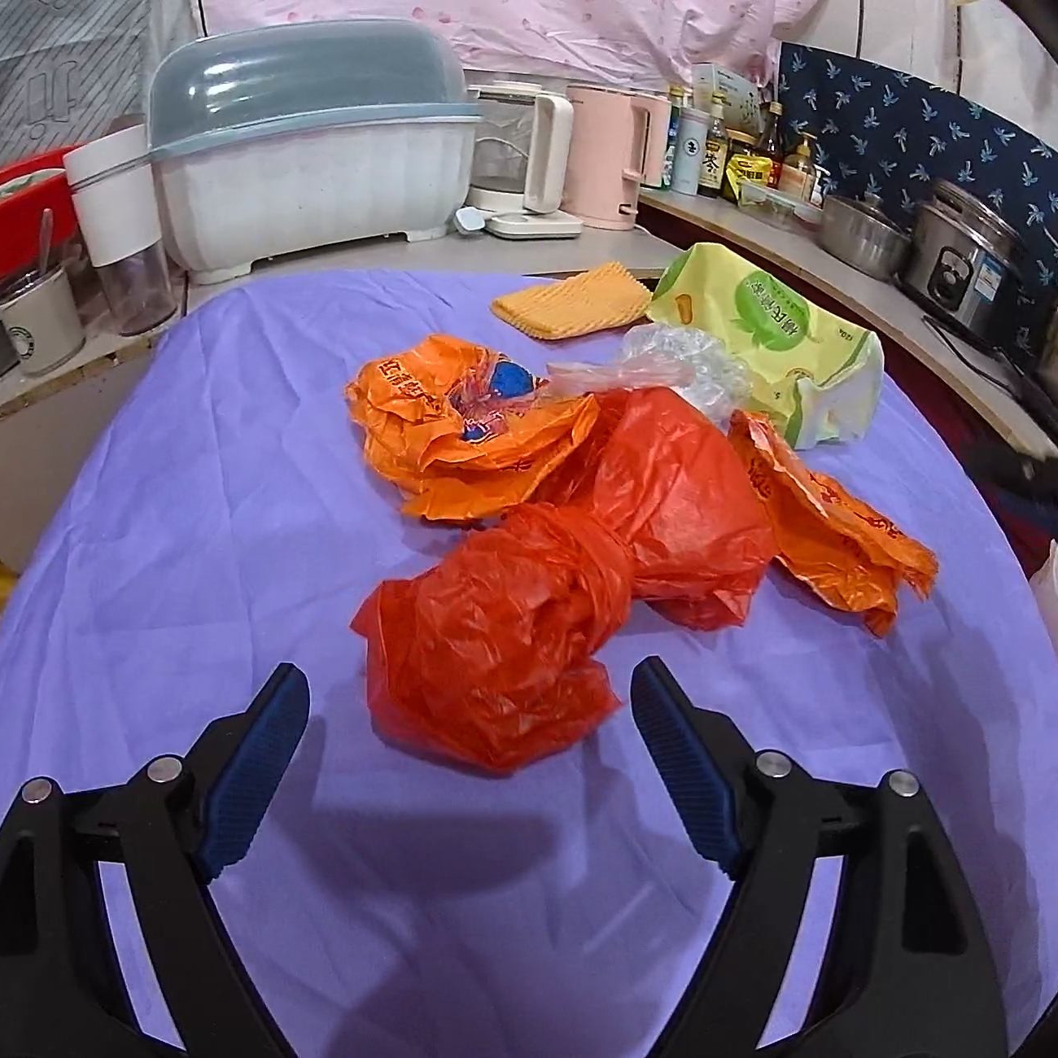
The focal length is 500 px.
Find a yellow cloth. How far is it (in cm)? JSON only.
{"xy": [571, 302], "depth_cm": 32.8}
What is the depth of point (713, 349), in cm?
22.0
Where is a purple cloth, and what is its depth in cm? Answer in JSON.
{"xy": [205, 522], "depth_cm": 19.7}
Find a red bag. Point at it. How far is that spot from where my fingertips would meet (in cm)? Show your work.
Where the fingertips would meet: pixel (465, 658), depth: about 13.1 cm
Red bag: pixel (571, 603), depth: about 12.3 cm
Forward = object depth - fingertip depth = 12.3 - 13.1 = -0.8 cm
Right of the fingertips: about 2.7 cm
Down from the fingertips: about -1.6 cm
Distance = sqrt(forward^2 + right^2 + down^2) = sqrt((-0.8)^2 + 2.7^2 + (-1.6)^2) = 3.2 cm
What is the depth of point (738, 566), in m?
0.142
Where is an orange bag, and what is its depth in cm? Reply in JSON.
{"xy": [465, 440], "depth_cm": 17.6}
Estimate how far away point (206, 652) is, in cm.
15.8
